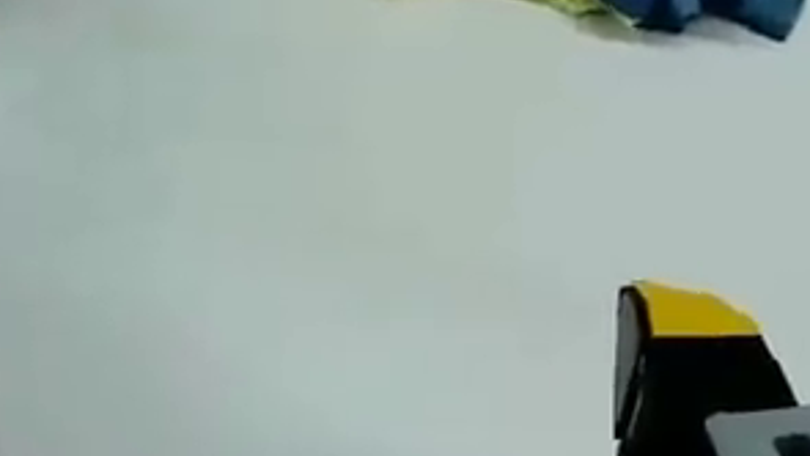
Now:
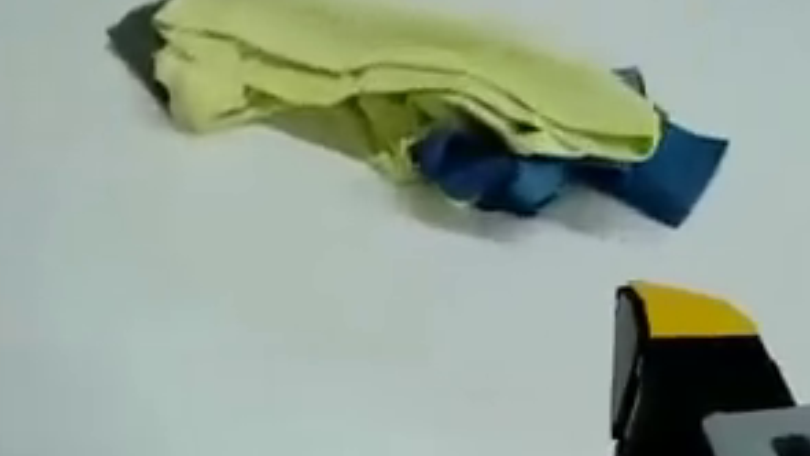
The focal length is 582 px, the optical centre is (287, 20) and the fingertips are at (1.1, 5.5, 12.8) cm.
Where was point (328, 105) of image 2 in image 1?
out of view
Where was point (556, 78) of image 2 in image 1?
out of view
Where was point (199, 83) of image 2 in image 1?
out of view
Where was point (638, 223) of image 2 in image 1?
[754, 39]
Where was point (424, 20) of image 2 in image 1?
out of view
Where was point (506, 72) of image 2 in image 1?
out of view
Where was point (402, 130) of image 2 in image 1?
out of view
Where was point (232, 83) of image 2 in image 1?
out of view
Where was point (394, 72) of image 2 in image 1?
out of view
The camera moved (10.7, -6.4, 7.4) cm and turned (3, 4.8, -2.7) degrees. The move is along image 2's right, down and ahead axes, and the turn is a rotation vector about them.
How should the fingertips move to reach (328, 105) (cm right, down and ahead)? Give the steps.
Same point in image 1: out of view, so can't triangulate
Depth ≈ 35.2 cm
Right of the camera = (x - centre x) · depth / focal length = (328 - 287) · 35.2 / 582 = 2.5 cm
Down from the camera = (y - centre y) · depth / focal length = (105 - 20) · 35.2 / 582 = 5.1 cm
From the fingertips = (right, down, depth) - fingertips = (2.5, 5.1, 35.2) - (1.1, 5.5, 12.8) = (1.4, -0.4, 22.4) cm
Between the fingers? no
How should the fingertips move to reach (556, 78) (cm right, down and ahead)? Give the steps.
Same point in image 1: out of view, so can't triangulate
Depth ≈ 28.4 cm
Right of the camera ≈ 14.2 cm
Down from the camera ≈ 3.0 cm
From the fingertips = (right, down, depth) - fingertips = (14.2, 3.0, 28.4) - (1.1, 5.5, 12.8) = (13.1, -2.5, 15.6) cm
Between the fingers? no
